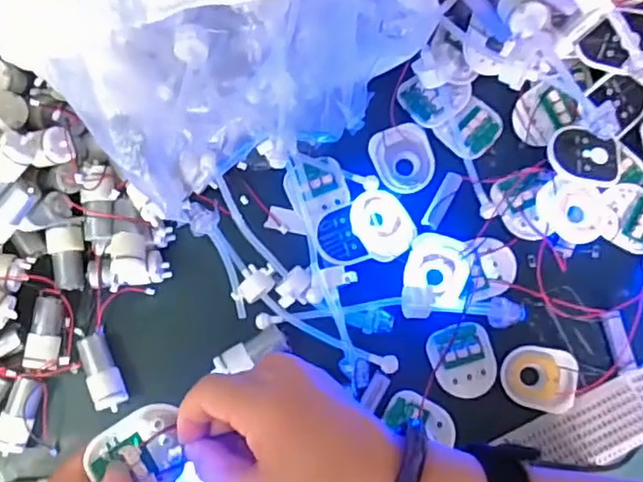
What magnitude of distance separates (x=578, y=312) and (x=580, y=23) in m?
0.229

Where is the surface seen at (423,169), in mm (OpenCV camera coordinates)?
(85, -60, 548)

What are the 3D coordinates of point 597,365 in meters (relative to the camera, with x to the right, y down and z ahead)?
(0.222, 0.101, 0.530)

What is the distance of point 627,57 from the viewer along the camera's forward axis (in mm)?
525

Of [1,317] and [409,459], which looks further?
[1,317]

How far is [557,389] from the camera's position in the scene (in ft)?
1.715

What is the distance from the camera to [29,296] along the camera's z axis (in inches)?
19.97

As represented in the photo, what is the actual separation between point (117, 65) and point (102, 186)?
0.307 feet

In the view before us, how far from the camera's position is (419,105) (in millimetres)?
548

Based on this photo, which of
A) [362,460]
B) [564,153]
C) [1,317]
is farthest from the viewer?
[564,153]

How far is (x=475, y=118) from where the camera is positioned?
0.548m

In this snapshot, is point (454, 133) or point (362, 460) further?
point (454, 133)

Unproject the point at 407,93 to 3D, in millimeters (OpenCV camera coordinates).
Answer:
(72, -125, 552)

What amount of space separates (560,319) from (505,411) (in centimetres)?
8.9

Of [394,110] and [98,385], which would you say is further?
[394,110]

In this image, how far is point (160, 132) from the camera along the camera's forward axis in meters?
0.504

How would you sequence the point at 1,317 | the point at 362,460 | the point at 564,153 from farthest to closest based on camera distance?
the point at 564,153
the point at 1,317
the point at 362,460

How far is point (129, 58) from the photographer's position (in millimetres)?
485

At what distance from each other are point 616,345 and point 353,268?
0.217 metres

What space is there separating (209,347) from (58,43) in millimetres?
254

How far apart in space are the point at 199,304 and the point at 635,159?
14.96 inches

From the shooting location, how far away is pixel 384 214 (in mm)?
530

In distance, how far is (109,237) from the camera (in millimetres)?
497
